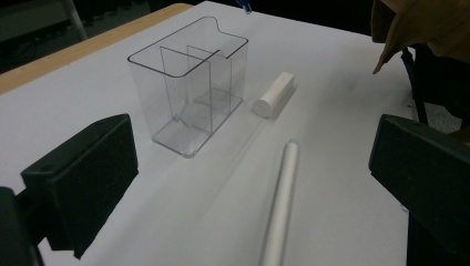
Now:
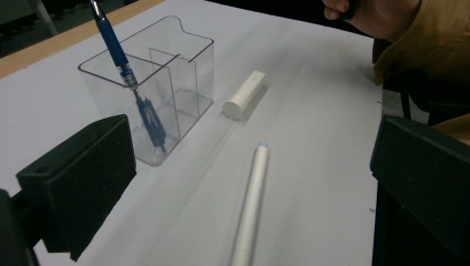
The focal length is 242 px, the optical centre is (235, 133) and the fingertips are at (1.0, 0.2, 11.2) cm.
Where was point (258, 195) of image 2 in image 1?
[290, 189]
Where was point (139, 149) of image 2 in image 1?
[173, 140]
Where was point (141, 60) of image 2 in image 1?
[182, 54]
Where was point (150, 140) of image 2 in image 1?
[184, 132]
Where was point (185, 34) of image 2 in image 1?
[221, 34]
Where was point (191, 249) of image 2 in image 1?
[223, 238]
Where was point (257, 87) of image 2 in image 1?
[286, 87]
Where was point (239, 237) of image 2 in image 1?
[272, 227]
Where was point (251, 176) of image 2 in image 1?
[282, 171]
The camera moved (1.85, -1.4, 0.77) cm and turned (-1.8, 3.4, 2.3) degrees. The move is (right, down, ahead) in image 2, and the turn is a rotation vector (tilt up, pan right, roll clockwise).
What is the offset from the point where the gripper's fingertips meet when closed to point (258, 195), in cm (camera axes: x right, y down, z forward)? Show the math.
Same point in image 1: (290, 189)
Lens distortion: small
With the camera's turn undone = (290, 189) rotated by (1.8, -3.4, -2.3) degrees = (277, 179)
Shift in x = 277 - 258 = 19 px
Pixels from centre = 277 - 235 = 42 px
Depth = (focal length × move right - pixels from centre × move ahead) / shift = (242 × 1.85 - 42 × 0.77) / 19 = (447.7 - 32.34) / 19 = 415.36 / 19 = 21.9 cm
Right of the camera = (x - centre x) × depth / focal length = (258 - 235) × 21.9 / 242 = 2.1 cm
Down from the camera = (y - centre y) × depth / focal length = (195 - 133) × 21.9 / 242 = 5.6 cm
Offset = (right, down, depth) - fingertips = (2.1, 5.6, 21.9) - (1.0, 0.2, 11.2) = (1.1, 5.4, 10.7) cm
Between the fingers? no
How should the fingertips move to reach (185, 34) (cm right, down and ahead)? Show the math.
Same point in image 1: (221, 34)
Lens distortion: small
With the camera's turn undone = (221, 34) rotated by (1.8, -3.4, -2.3) degrees = (202, 25)
Shift in x = 202 - 185 = 17 px
Pixels from centre = 202 - 235 = -33 px
Depth = (focal length × move right - pixels from centre × move ahead) / shift = (242 × 1.85 - (-33) × 0.77) / 17 = (447.7 - (-25.41)) / 17 = 473.11 / 17 = 27.8 cm
Right of the camera = (x - centre x) × depth / focal length = (185 - 235) × 27.8 / 242 = -5.7 cm
Down from the camera = (y - centre y) × depth / focal length = (34 - 133) × 27.8 / 242 = -11.4 cm
Offset = (right, down, depth) - fingertips = (-5.7, -11.4, 27.8) - (1.0, 0.2, 11.2) = (-6.7, -11.6, 16.6) cm
Between the fingers? no
